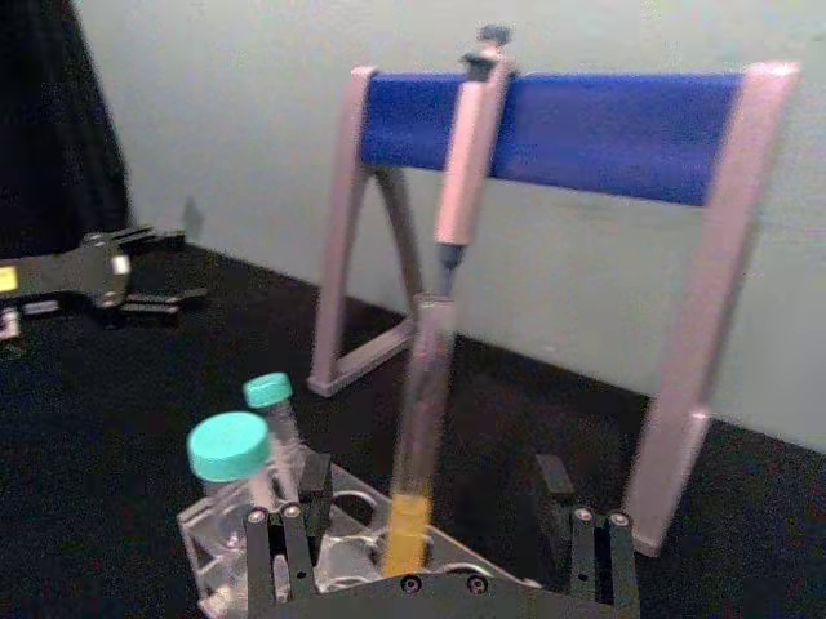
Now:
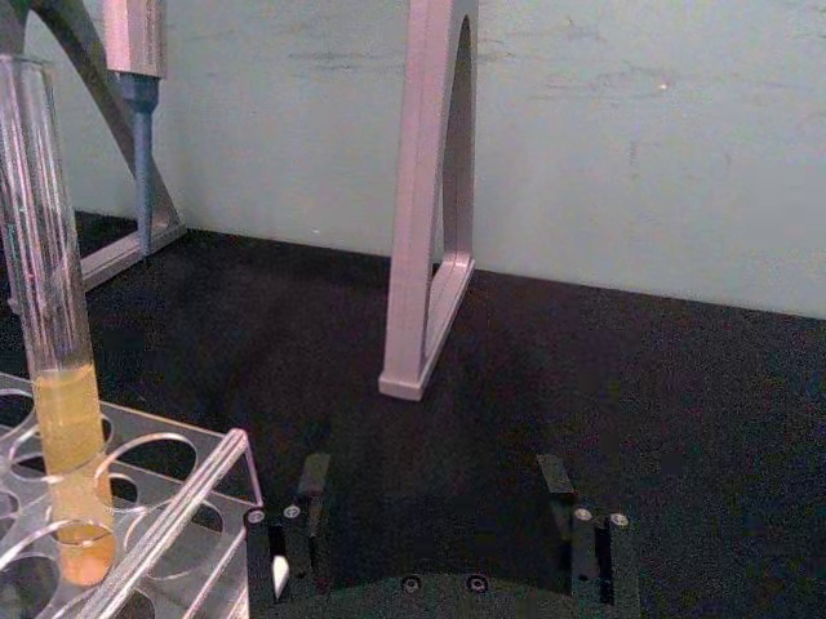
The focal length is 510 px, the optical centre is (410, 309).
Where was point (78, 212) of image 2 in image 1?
[350, 298]
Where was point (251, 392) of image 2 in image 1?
[495, 506]
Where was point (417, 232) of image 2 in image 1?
[676, 407]
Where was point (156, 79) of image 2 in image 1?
[466, 245]
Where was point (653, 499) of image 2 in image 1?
out of view
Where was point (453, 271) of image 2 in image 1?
[692, 423]
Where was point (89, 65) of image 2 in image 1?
[397, 205]
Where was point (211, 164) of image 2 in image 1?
[465, 277]
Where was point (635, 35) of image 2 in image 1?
out of view
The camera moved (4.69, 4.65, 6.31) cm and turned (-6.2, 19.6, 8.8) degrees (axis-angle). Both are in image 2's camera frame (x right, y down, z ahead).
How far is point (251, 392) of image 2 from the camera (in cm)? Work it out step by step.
In image 1: (495, 506)
Lens distortion: small
Corrected for the turn = (495, 506) rotated by (6.2, -19.6, -8.8) degrees = (343, 442)
Parallax in x = 343 − 251 = 92 px
Pixels from centre = 343 − 410 = -67 px
Depth = (focal length × move right − pixels from centre × move ahead) ÷ parallax = (510 × 4.69 − (-67) × 6.31) ÷ 92 = (2391.9 − (-422.77)) ÷ 92 = 2814.67 ÷ 92 = 30.6 cm
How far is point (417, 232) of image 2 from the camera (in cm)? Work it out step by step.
In image 1: (676, 407)
Lens distortion: small
Corrected for the turn = (676, 407) rotated by (6.2, -19.6, -8.8) degrees = (486, 319)
Parallax in y = 319 − 232 = 87 px
Pixels from centre = 319 − 309 = 10 px
Depth = (focal length × move down − pixels from centre × move ahead) ÷ parallax = (510 × 4.65 − 10 × 6.31) ÷ 87 = (2371.5 − 63.1) ÷ 87 = 2308.4 ÷ 87 = 26.5 cm
